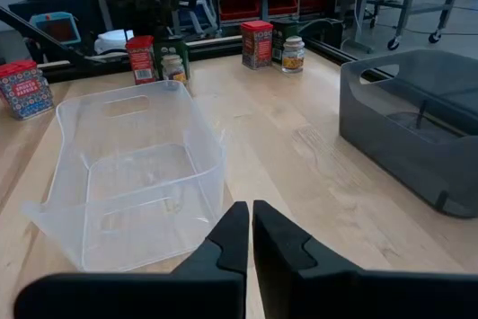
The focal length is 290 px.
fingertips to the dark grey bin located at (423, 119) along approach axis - 28 cm.
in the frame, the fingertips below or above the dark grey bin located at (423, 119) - Below.
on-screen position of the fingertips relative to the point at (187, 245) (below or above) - Above.
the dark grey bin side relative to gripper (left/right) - Right.
